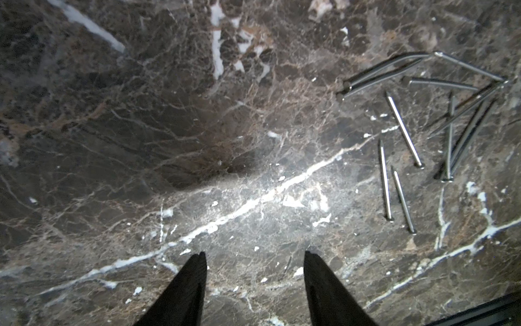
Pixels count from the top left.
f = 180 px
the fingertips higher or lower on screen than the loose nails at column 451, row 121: lower
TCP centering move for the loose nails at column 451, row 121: right 6.4 inches, up 1.8 inches
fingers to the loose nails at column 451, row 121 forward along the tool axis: 3.4 inches
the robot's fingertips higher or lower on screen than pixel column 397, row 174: lower
